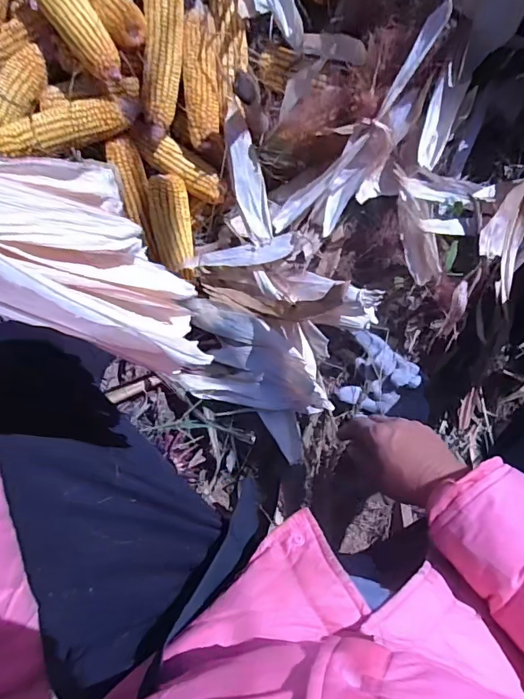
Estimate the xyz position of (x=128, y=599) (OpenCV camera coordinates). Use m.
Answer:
(-0.101, 0.192, 0.363)

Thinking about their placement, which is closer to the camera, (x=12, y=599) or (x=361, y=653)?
(x=361, y=653)

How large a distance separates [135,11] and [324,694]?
761 millimetres

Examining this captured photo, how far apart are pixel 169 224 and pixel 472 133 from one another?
455 mm

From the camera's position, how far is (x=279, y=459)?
71.5cm

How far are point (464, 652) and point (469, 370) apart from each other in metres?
0.511

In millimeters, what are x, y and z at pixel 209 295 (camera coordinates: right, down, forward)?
(-76, -80, 758)

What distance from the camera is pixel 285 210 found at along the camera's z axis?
2.360 feet

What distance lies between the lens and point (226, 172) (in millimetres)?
704

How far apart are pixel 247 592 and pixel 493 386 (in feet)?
1.918

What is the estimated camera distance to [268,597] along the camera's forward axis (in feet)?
1.073

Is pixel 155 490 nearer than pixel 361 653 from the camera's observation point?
No

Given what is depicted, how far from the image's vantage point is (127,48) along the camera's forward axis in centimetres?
66.1

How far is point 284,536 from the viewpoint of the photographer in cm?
36.7

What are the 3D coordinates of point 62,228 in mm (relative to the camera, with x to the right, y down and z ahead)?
(-91, -55, 238)

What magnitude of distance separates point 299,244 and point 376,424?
0.363 meters

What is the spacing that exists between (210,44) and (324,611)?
2.310ft

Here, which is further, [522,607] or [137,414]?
[137,414]

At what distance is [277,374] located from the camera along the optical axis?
0.741 metres

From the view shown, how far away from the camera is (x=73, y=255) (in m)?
0.249

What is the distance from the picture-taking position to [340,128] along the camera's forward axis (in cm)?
66.3

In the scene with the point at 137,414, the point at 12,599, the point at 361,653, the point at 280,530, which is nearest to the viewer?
the point at 361,653

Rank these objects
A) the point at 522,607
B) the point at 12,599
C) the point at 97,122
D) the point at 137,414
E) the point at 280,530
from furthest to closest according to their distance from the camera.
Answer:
the point at 137,414 > the point at 97,122 > the point at 280,530 > the point at 522,607 > the point at 12,599
